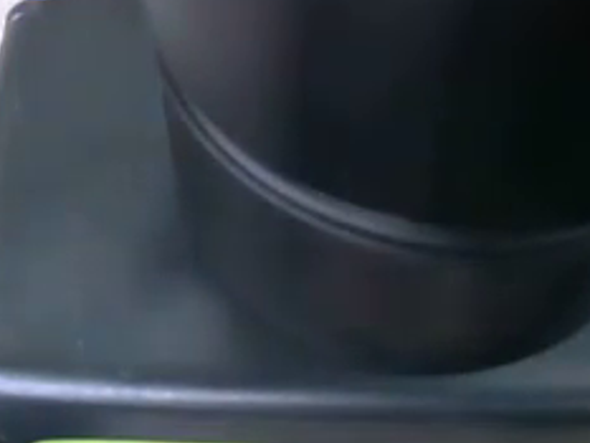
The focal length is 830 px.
From where this photo was taken, how far away is the black bottle at (396, 264)?
(A) 9.6 centimeters
(B) 5.3 centimeters
-> (B)
Is the point at (259, 332) in excess of 11 centimeters from the lens?
(A) No
(B) Yes
-> (A)
Give the 3D distance separating the point at (370, 406) and the black bottle at (396, 264).
-> 1.9 centimeters
Where along the depth axis is the point at (383, 408), counting from the camera?
(A) 3.2 centimeters
(B) 6.8 centimeters
-> (B)
how far is the point at (246, 279) from the point at (259, 332) in real life
-> 0.6 centimeters
Range to the point at (246, 279)?
(A) 6.4 centimeters
(B) 3.5 centimeters
(C) 21.3 centimeters
(D) 11.7 centimeters
-> (A)
